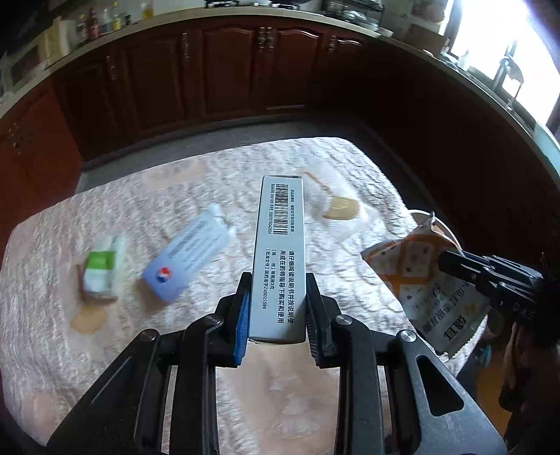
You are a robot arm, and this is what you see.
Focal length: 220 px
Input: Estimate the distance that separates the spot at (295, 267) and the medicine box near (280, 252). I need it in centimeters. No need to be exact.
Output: Roughly 1 cm
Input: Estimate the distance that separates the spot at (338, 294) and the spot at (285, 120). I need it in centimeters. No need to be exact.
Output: Roughly 141 cm
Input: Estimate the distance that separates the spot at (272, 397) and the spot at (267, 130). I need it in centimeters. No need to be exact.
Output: Roughly 139 cm
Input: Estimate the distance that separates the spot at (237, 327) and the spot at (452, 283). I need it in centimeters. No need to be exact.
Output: Roughly 16 cm
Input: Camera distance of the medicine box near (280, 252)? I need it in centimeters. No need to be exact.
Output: Roughly 11 cm
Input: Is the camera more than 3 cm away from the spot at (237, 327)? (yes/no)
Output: Yes
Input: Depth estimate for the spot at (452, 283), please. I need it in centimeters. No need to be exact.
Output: Roughly 12 cm
